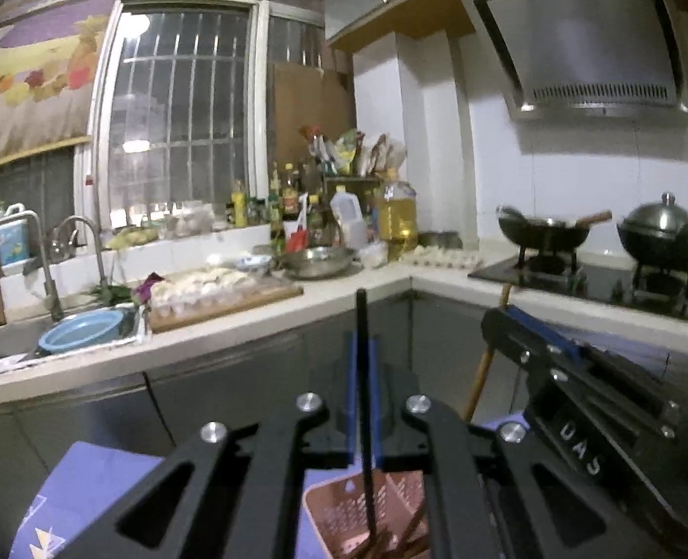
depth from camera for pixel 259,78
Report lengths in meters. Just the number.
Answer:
1.079
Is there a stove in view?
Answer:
Yes.
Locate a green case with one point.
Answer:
Green case not found.
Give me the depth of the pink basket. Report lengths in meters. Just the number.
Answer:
0.232
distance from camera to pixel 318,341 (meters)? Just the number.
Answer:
0.733
